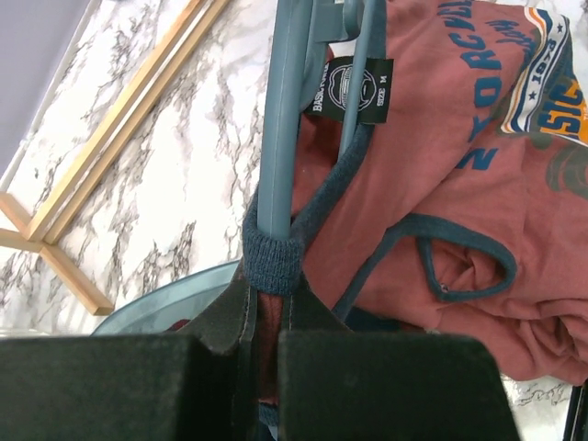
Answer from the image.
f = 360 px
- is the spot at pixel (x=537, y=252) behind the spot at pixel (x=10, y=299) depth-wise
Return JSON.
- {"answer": false}
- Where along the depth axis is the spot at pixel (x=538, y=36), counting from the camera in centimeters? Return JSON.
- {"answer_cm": 27.2}
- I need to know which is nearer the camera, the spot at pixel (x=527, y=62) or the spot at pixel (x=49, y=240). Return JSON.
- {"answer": "spot at pixel (x=527, y=62)"}
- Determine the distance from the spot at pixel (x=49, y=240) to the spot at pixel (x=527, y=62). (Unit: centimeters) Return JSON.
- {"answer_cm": 53.7}
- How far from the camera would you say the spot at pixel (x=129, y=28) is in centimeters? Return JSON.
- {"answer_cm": 53.4}
